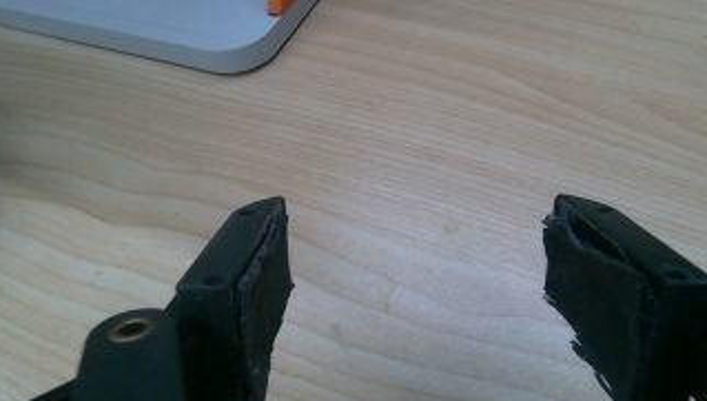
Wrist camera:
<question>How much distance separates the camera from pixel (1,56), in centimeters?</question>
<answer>approx. 24.8 cm</answer>
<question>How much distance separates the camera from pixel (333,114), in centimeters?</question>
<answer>approx. 20.5 cm</answer>
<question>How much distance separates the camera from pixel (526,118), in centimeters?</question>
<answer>approx. 19.4 cm</answer>
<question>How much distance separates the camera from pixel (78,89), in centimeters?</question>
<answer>approx. 22.8 cm</answer>
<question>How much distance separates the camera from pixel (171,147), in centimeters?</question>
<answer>approx. 20.2 cm</answer>
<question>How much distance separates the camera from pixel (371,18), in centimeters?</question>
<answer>approx. 24.1 cm</answer>
